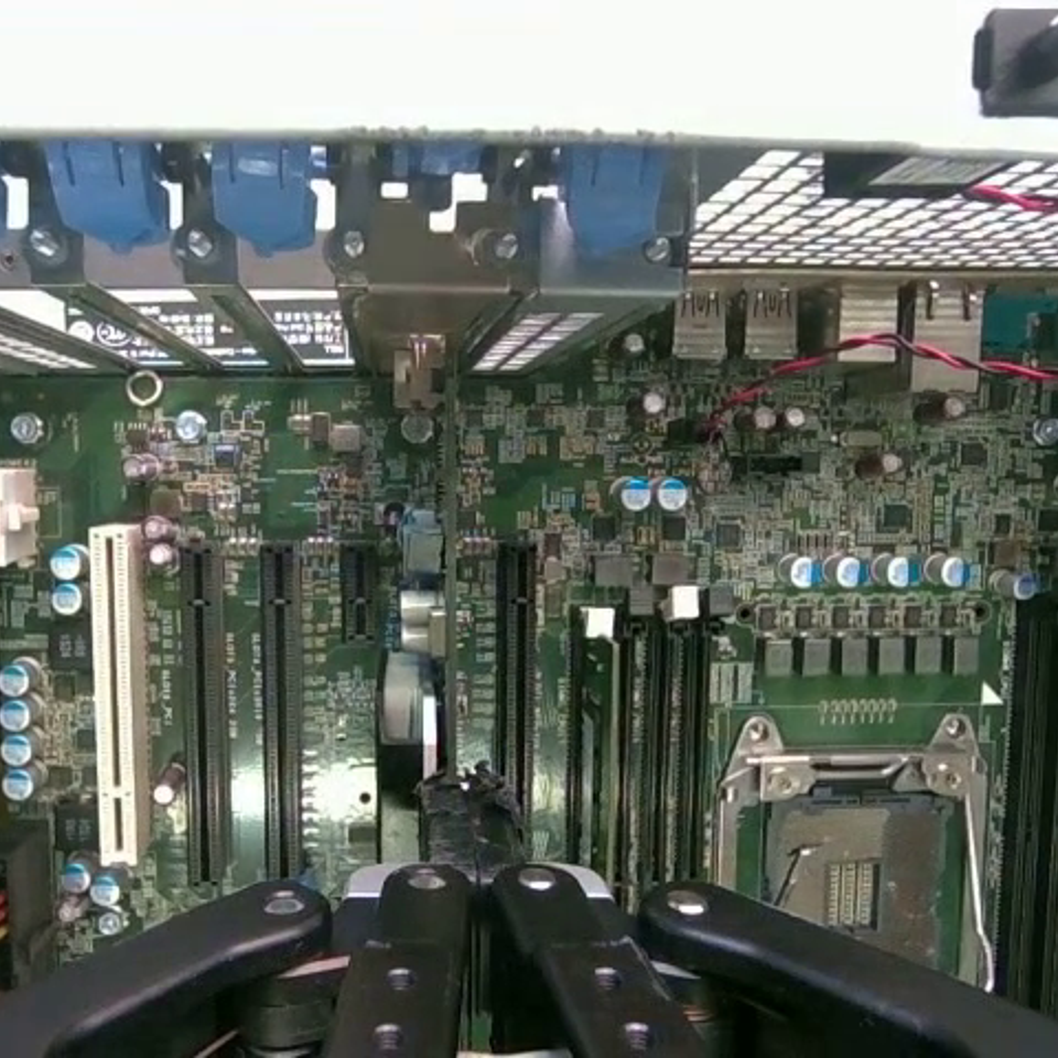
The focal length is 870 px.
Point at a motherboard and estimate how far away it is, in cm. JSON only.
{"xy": [719, 649], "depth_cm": 23.3}
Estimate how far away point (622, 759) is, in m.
0.23
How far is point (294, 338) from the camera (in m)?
0.17
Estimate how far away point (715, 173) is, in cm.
12.5
